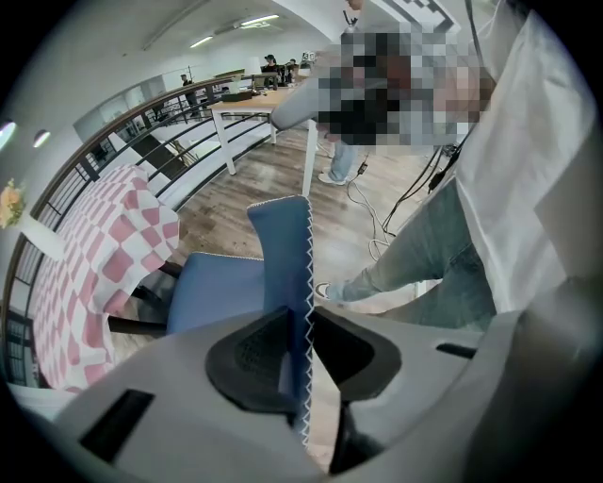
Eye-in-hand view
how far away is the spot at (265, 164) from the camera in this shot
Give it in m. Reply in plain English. The camera is 1.58 m from the spot at (265, 164).
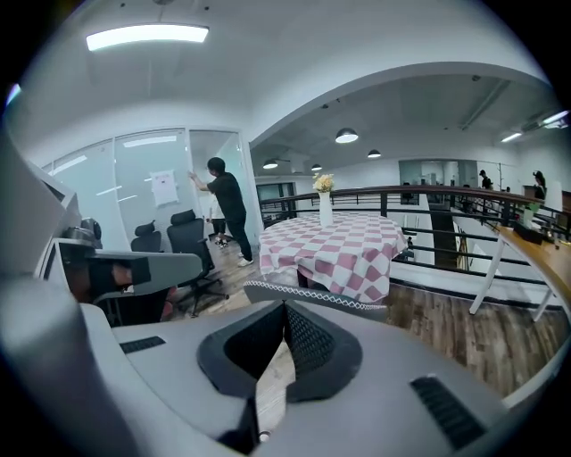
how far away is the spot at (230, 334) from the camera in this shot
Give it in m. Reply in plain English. The camera is 0.06 m from the spot at (230, 334).
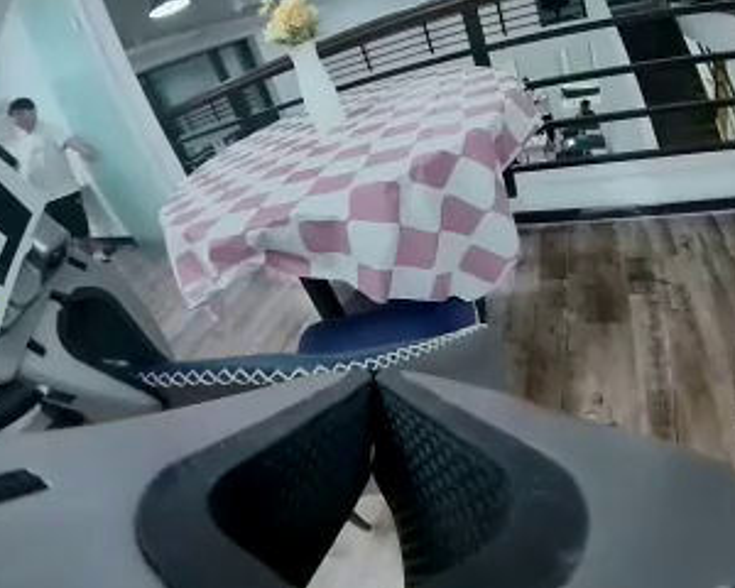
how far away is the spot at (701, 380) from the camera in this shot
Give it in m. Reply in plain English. The camera is 0.78 m from the spot at (701, 380).
